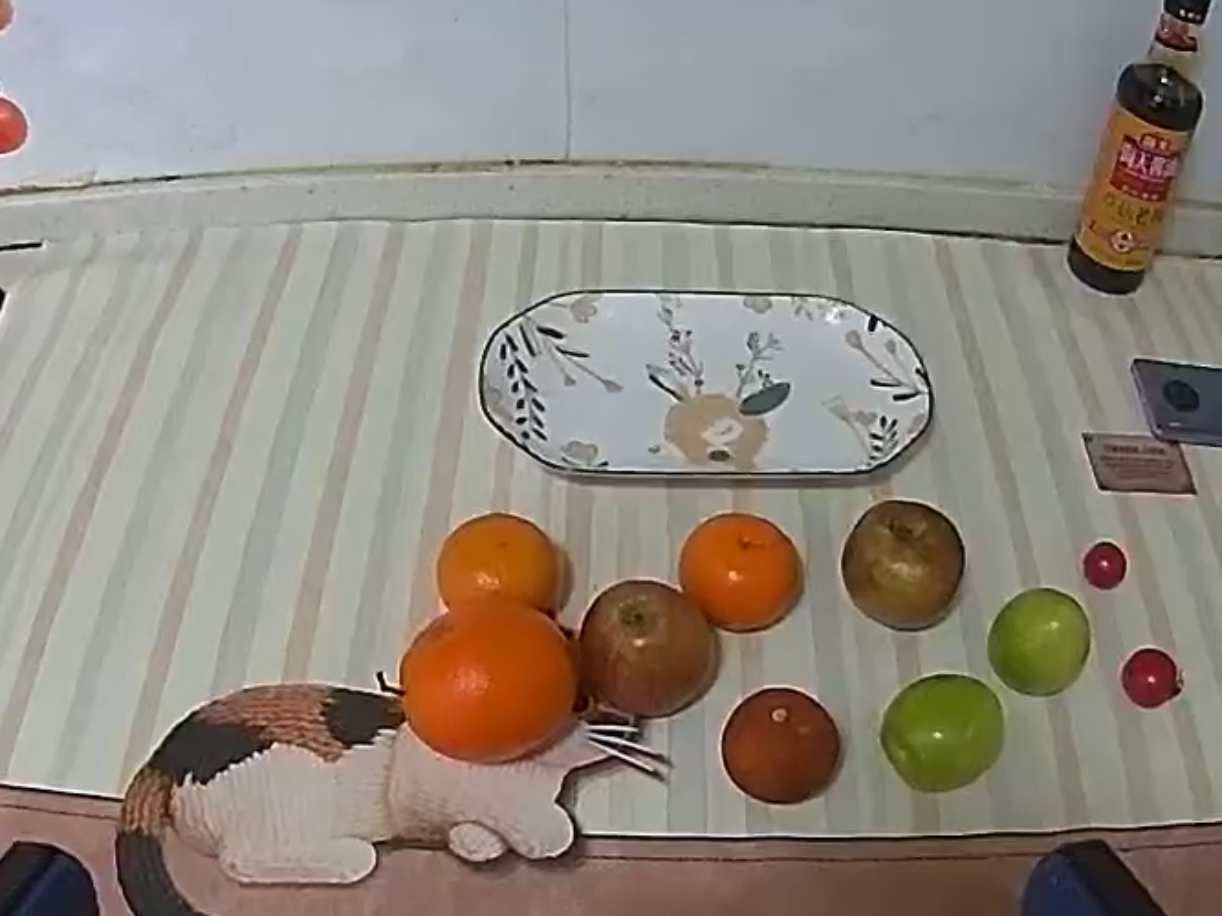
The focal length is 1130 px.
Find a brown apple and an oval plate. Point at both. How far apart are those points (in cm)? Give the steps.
Brown apple: at (643, 643), depth ≈ 52.9 cm
Oval plate: at (664, 387), depth ≈ 69.4 cm
Offset in the image plane ≈ 14.3 cm
Depth offset = 69.4 − 52.9 = 16.5 cm
Straight-line distance = √(offset in the image plane² + depth offset²) = √(14.3² + 16.5²) = 21.8 cm
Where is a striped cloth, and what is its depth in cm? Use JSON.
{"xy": [206, 460], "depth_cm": 67.5}
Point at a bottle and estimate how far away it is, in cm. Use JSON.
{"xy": [1153, 121], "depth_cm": 64.8}
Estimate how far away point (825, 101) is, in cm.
73.7
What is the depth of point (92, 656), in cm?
58.8
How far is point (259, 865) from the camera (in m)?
0.512
